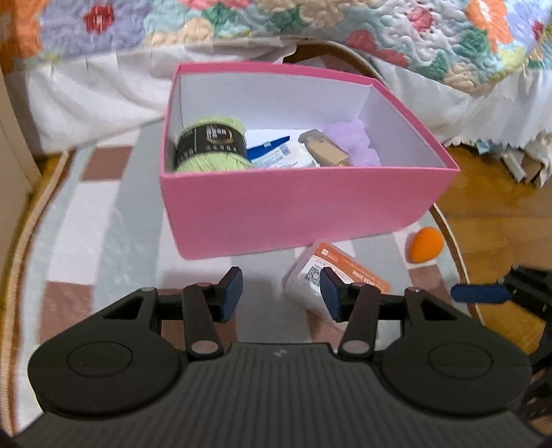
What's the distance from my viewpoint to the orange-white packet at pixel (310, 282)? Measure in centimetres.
Around 20.4 cm.
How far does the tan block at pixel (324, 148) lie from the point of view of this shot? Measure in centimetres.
It's about 32.0 cm away.
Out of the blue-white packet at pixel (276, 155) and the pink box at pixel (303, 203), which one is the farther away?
Farther: the blue-white packet
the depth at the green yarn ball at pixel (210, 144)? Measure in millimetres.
Looks like 217 mm.
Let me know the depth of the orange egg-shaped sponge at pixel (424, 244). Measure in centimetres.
The orange egg-shaped sponge at pixel (424, 244) sits about 26.0 cm away.
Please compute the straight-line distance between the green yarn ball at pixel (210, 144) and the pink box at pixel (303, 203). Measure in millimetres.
approx 97 mm
